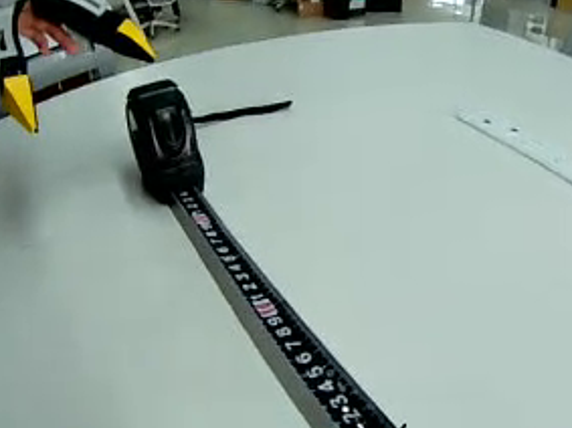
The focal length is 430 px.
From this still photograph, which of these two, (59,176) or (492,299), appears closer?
(492,299)

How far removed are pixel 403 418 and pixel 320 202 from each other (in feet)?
0.595

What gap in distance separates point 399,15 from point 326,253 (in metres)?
5.121

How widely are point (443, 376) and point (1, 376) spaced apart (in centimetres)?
25.8

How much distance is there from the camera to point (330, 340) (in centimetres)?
22.4

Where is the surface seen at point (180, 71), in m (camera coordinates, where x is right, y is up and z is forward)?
(-0.164, 0.222, 0.627)

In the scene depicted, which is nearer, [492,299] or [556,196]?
[492,299]

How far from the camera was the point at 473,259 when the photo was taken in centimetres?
27.0

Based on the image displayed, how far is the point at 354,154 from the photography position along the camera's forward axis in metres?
0.387

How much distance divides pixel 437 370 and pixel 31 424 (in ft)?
0.729

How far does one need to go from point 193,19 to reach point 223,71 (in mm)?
4848

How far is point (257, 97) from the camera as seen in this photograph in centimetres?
50.9

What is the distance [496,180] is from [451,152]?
2.27 inches

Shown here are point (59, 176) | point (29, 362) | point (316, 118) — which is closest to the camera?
point (29, 362)

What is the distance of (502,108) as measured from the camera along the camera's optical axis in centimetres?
48.7

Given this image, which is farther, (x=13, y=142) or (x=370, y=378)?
(x=13, y=142)

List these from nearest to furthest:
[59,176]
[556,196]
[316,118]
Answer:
[556,196]
[59,176]
[316,118]

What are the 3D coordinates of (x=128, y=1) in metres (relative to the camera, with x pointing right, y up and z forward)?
(-1.626, 2.191, 3.781)

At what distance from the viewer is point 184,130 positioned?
315 mm

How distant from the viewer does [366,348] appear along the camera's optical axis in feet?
0.717

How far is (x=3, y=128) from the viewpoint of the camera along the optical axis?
53.1 cm

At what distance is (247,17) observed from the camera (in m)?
4.681

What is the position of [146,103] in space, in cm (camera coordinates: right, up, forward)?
(-10.6, 8.4, 30.6)
